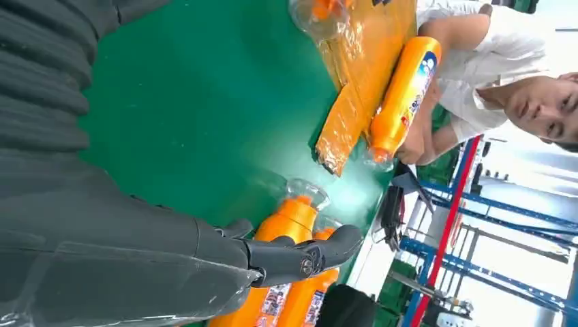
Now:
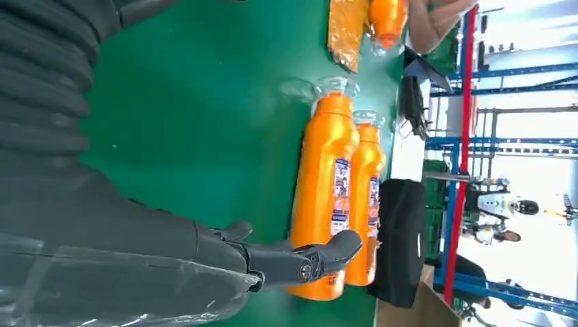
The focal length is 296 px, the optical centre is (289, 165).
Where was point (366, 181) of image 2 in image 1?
[309, 294]
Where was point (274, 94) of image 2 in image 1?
[237, 183]
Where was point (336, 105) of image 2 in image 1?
[298, 213]
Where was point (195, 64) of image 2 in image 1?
[152, 142]
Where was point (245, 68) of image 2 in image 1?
[212, 154]
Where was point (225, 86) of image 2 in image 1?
[180, 168]
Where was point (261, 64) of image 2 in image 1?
[232, 152]
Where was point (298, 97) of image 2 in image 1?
[266, 190]
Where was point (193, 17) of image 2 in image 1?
[167, 97]
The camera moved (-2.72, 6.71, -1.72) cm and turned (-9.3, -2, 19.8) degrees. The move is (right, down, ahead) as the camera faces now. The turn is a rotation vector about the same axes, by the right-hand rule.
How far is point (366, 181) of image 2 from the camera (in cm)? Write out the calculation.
Match in image 1: (309, 294)
Lens distortion: small
Corrected for the turn = (309, 294) rotated by (9.3, 2, -19.8) degrees = (351, 226)
Parallax in y = 226 - 181 = 45 px
Pixels from centre = 226 - 165 = 61 px
Depth = (focal length × move down - pixels from centre × move ahead) / parallax = (296 × 6.71 - 61 × (-1.72)) / 45 = (1986.16 - (-104.92)) / 45 = 2091.08 / 45 = 46.5 cm
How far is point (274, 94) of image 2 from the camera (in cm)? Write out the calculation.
Match in image 1: (237, 183)
Lens distortion: small
Corrected for the turn = (237, 183) rotated by (9.3, 2, -19.8) degrees = (248, 151)
Parallax in y = 151 - 94 = 57 px
Pixels from centre = 151 - 165 = -14 px
Depth = (focal length × move down - pixels from centre × move ahead) / parallax = (296 × 6.71 - (-14) × (-1.72)) / 57 = (1986.16 - 24.08) / 57 = 1962.08 / 57 = 34.4 cm
